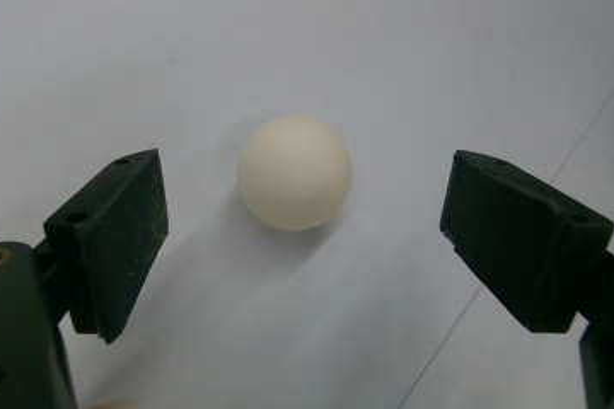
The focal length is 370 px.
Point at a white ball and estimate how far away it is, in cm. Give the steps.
Pixel: (295, 164)
Edge pixels: (237, 172), (350, 172)
Apparent size = 350 - 237 = 113 px
Physical size: about 3.8 cm
Depth = focal length * physical size / apparent size = 370 * 3.8 / 113 = 12.4 cm
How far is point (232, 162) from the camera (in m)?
0.150
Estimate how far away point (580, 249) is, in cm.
7.1
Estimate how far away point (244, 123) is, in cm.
15.8
